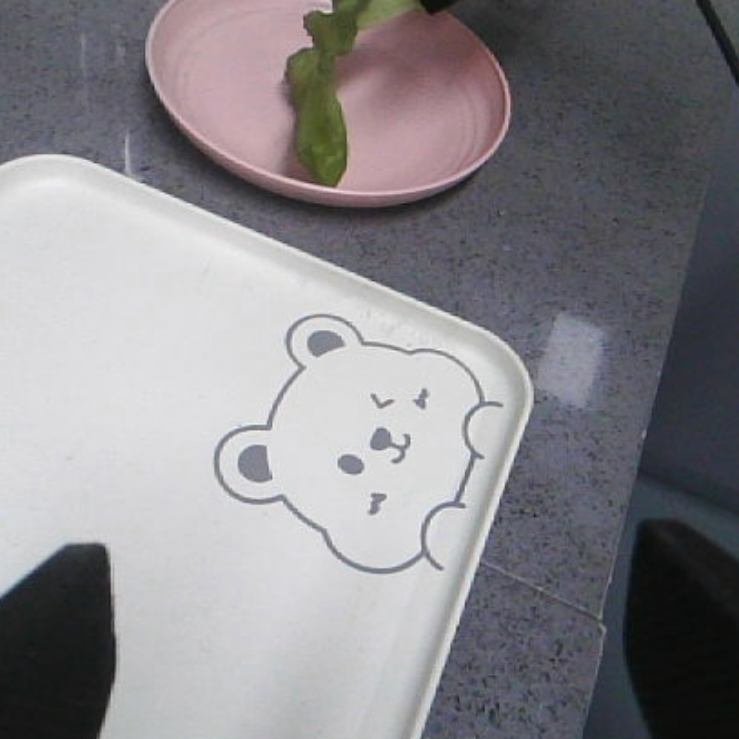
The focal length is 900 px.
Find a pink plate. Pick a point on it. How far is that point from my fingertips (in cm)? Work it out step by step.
Where the fingertips would meet: pixel (365, 590), depth ≈ 12.0 cm
Pink plate: pixel (425, 98), depth ≈ 52.3 cm
Ahead = object depth - fingertip depth = 52.3 - 12.0 = 40.3 cm
Right of the fingertips ≈ 3.6 cm
Down from the fingertips ≈ -18.6 cm
Total distance = √(ahead² + right² + down²) = √(40.3² + 3.6² + (-18.6)²) = 44.5 cm
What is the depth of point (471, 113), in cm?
51.3
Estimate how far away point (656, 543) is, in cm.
10.9
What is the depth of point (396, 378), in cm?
39.9
